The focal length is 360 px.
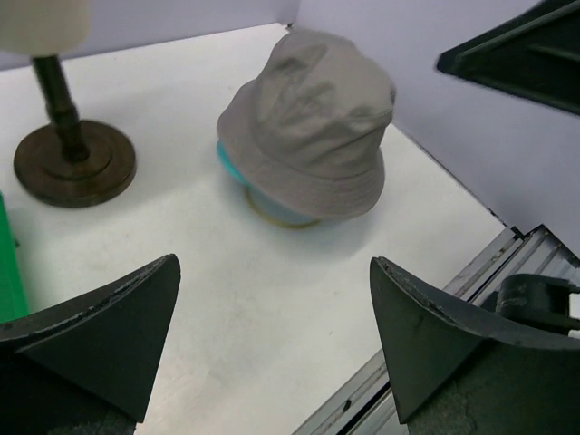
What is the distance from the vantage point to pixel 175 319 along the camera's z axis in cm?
42.7

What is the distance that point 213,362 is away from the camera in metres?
0.411

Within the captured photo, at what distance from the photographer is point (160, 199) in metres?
0.515

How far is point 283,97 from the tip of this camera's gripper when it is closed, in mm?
276

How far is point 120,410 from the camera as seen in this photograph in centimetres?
9.7

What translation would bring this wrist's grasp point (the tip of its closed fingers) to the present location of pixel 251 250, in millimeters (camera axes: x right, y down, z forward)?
(-47, 24, 355)

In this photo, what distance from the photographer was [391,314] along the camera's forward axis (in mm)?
121

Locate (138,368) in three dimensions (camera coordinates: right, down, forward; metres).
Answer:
(-0.046, 0.045, 0.108)

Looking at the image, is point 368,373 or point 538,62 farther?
point 368,373

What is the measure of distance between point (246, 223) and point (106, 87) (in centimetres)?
35.7

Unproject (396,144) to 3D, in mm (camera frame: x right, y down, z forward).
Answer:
(219, -156, 719)

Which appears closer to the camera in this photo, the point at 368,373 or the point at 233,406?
the point at 233,406

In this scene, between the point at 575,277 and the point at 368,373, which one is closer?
the point at 368,373

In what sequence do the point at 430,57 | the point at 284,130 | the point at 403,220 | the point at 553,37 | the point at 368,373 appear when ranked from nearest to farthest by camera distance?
the point at 553,37 → the point at 284,130 → the point at 368,373 → the point at 403,220 → the point at 430,57

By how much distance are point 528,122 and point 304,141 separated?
47.8 cm

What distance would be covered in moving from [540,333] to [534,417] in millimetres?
24

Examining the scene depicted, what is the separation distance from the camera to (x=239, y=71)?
0.730 m

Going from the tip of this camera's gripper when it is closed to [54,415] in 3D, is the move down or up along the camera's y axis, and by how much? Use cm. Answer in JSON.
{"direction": "down", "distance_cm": 2.3}

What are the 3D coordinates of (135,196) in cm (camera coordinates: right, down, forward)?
(-21.9, -3.6, 50.9)

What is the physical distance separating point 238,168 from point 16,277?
0.260 m

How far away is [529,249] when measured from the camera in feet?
2.119

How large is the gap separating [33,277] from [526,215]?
0.814 metres

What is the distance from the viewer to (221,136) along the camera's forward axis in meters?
0.453

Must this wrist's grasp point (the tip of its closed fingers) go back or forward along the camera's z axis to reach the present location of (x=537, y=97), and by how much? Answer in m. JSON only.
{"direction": "forward", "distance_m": 0.036}

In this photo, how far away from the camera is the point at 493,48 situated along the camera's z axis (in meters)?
0.185

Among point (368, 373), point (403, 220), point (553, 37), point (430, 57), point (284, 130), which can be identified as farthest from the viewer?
point (430, 57)

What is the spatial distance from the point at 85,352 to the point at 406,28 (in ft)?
2.654
